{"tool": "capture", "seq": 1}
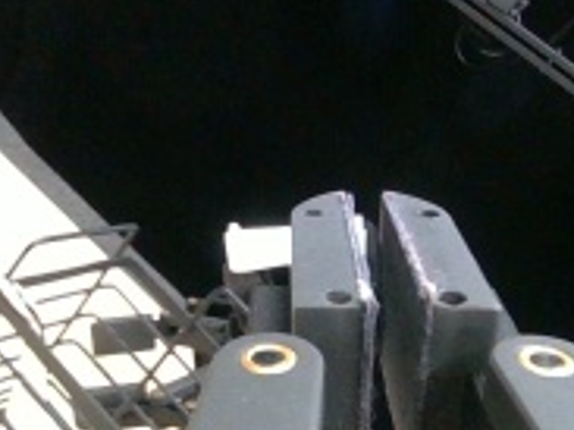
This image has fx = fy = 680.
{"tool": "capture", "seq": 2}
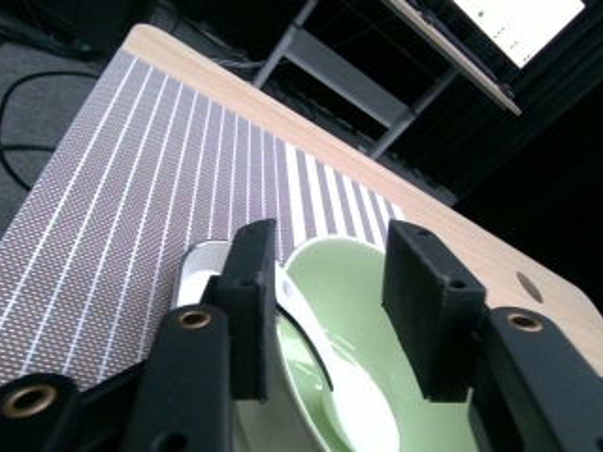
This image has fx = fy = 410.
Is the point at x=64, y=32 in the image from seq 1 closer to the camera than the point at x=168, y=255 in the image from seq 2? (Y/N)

N

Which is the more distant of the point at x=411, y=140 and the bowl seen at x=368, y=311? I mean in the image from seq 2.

the point at x=411, y=140

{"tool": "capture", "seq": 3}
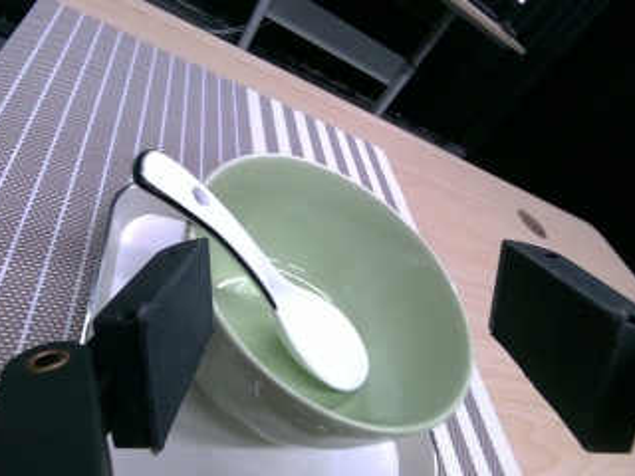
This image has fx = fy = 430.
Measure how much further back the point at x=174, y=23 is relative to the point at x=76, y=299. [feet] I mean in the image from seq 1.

3 feet

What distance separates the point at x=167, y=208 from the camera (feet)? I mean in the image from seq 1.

5 feet

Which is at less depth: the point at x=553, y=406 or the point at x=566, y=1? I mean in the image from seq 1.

the point at x=553, y=406

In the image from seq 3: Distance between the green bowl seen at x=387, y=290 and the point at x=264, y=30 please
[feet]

7 feet

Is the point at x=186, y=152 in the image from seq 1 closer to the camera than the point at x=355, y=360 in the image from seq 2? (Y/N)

N

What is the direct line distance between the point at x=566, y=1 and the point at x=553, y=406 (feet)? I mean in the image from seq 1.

4 feet

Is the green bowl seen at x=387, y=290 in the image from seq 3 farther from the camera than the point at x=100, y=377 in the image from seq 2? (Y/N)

Y

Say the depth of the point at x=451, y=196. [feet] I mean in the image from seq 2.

9 feet

